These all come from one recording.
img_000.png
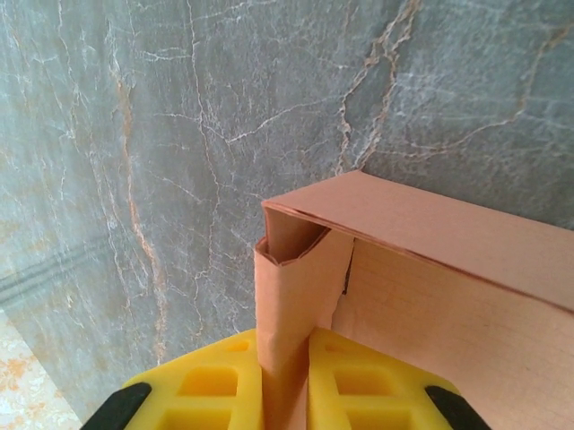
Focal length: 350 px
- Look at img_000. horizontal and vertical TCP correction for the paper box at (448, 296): 38 mm right; 20 mm up
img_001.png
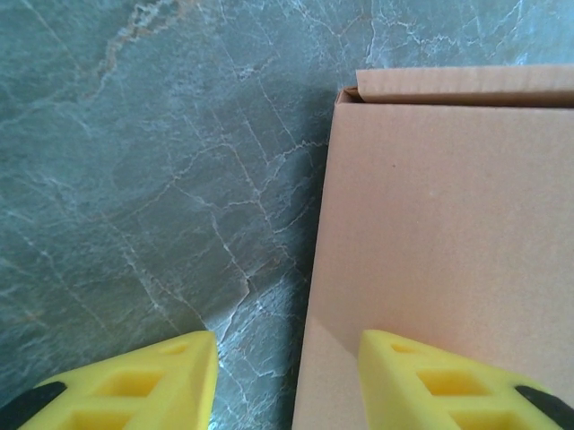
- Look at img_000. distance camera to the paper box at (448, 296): 82 mm
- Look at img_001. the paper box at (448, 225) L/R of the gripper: right
